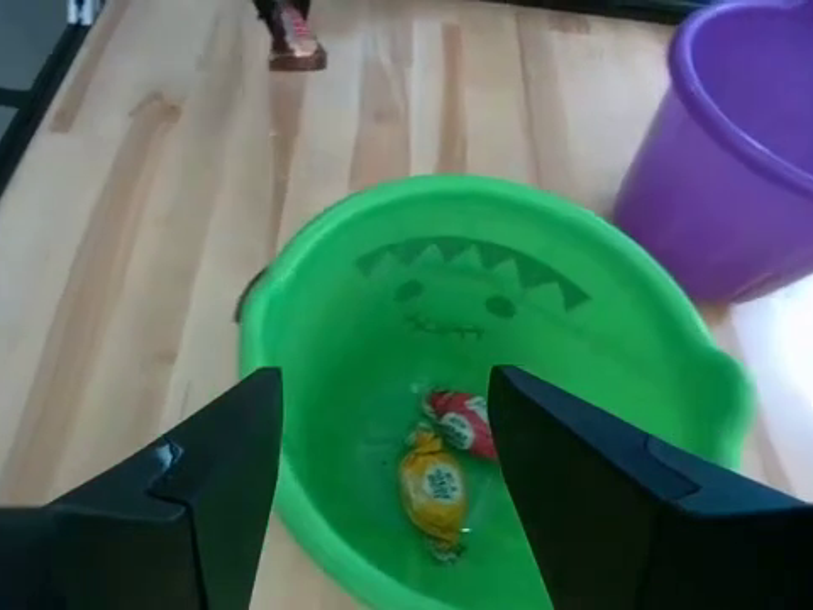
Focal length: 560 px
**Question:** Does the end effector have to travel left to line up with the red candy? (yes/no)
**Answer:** no

